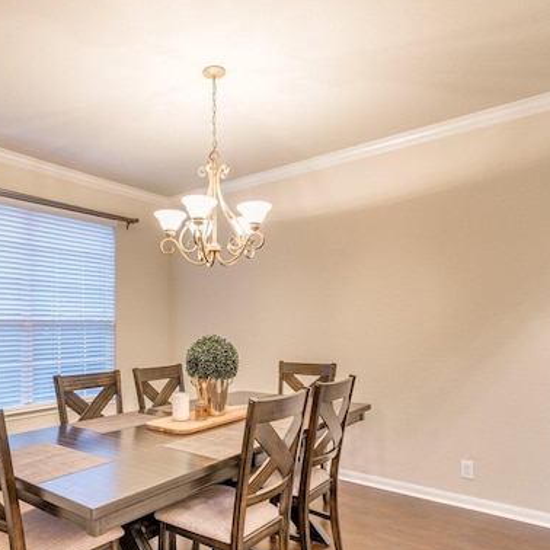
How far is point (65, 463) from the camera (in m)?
1.851
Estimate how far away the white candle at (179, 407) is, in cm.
245.5
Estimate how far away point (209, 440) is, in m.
2.104
